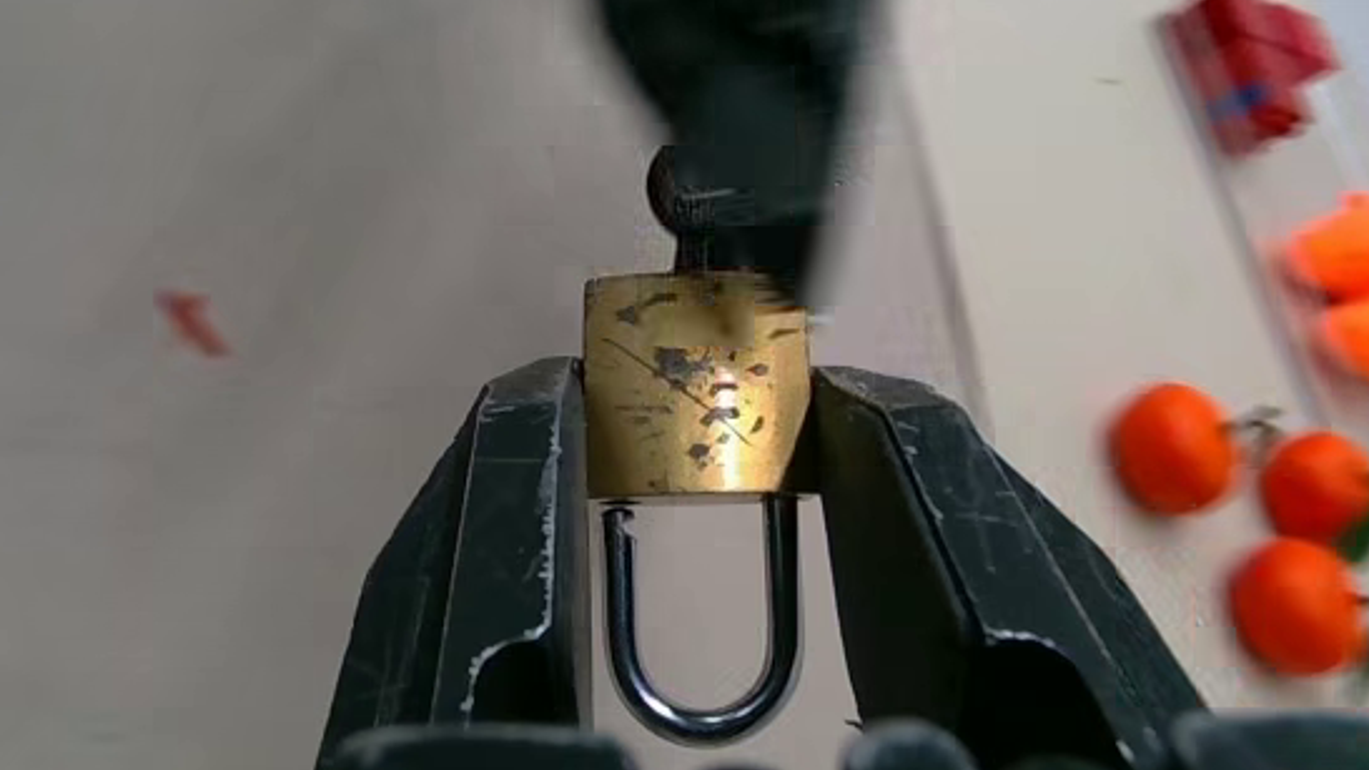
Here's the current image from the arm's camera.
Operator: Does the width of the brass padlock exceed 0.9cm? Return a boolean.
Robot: true
